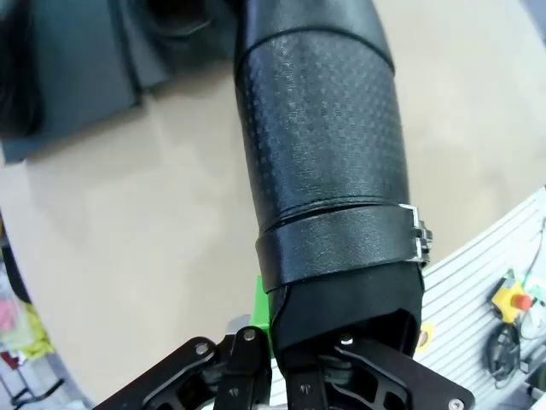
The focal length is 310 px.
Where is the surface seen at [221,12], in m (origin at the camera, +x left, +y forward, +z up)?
(0.050, 0.245, 0.183)

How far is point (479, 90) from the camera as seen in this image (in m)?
0.450

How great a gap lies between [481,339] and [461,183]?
17.56 inches

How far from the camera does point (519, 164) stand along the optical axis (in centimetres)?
46.1

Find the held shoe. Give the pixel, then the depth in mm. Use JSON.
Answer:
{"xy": [319, 153], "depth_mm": 101}

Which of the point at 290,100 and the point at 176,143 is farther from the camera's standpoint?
the point at 176,143

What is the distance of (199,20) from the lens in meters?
0.235

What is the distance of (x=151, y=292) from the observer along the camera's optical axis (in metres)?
0.378

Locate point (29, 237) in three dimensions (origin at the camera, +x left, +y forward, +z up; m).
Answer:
(0.361, 0.353, -0.040)

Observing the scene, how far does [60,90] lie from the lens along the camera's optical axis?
0.962 ft

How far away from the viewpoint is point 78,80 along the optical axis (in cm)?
29.6

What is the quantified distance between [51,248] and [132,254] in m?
0.132

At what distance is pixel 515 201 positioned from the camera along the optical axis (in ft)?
1.501

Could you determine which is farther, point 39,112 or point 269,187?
point 39,112

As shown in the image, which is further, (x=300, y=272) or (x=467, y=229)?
(x=467, y=229)

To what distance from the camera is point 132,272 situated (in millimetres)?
375

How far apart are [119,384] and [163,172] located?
31.8 centimetres

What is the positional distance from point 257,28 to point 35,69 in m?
0.358
